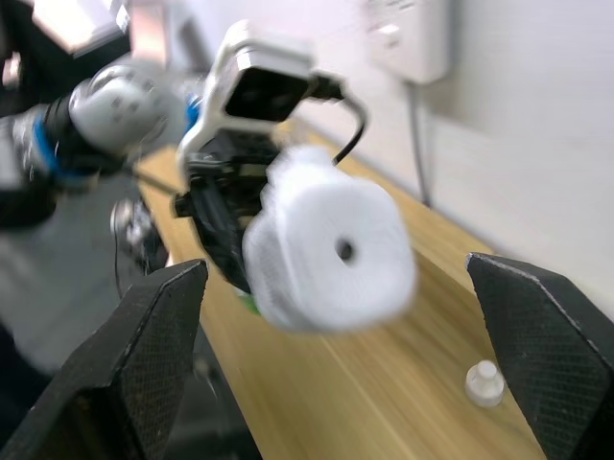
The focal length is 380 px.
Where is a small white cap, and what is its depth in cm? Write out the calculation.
Location: (484, 385)
Opposite edges: (484, 360), (484, 406)
Span in the image = 406 - 360 = 46 px
Actual span: about 3.4 cm
Depth = focal length * actual span / span in the image = 380 * 3.4 / 46 = 28.1 cm
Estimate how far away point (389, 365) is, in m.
0.328
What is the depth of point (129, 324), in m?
0.066
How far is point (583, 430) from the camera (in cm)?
6.3
